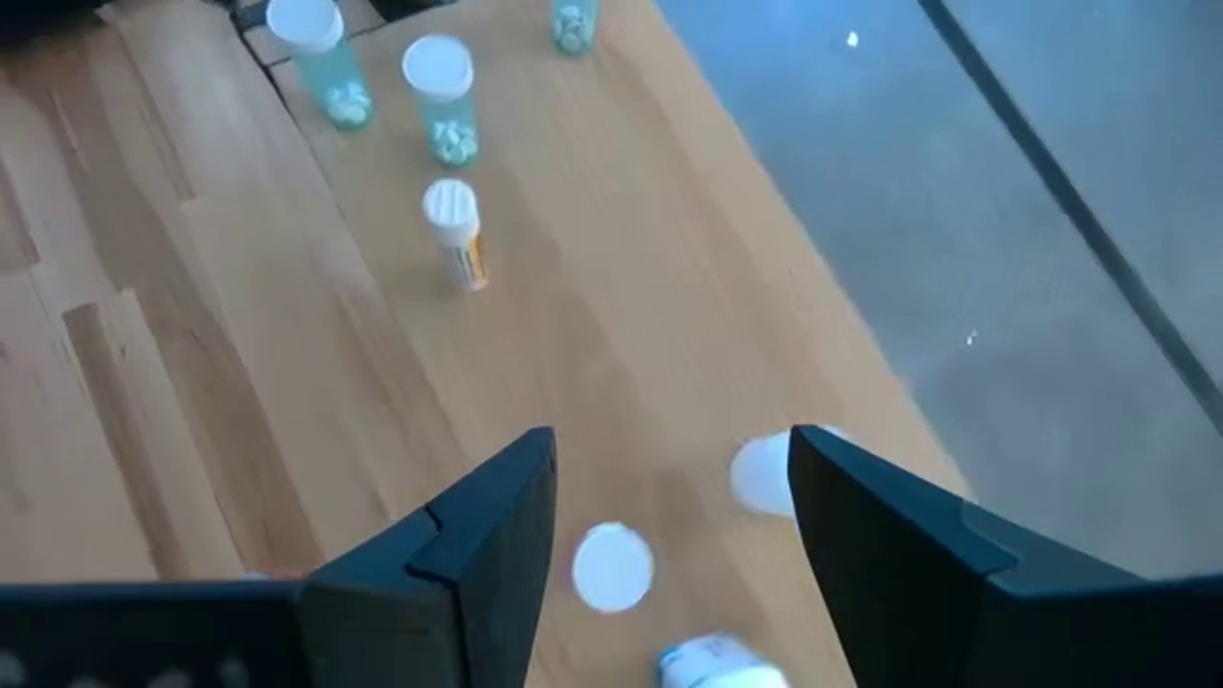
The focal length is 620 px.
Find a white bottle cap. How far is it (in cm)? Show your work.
Position in the image: (451, 211)
Opposite edges: (450, 178), (450, 245)
Size in pixels = 245 - 178 = 67 px
True size ~ 2.3 cm
Depth = focal length * true size / size in pixels = 620 * 2.3 / 67 = 21.3 cm
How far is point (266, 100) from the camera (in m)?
0.45
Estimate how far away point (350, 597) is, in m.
0.04
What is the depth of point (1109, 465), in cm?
141.3
